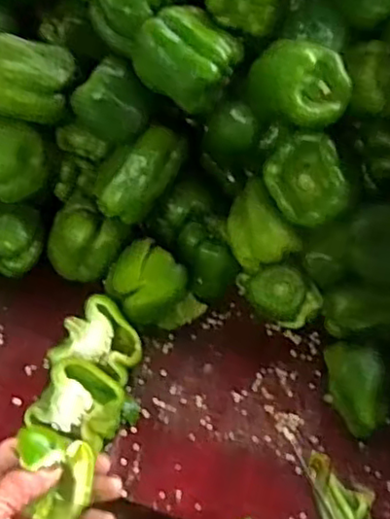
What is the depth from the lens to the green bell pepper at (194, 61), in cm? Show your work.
Edges: (140, 27), (228, 85)
Actual span across the line of sight ≈ 9.1 cm
Span in pixels = √((228 − 140)² + (85 − 27)²) = 105 px
Focal length ≈ 660 px
Depth = focal length × actual span / span in pixels = 660 × 9.1 / 105 = 57.2 cm
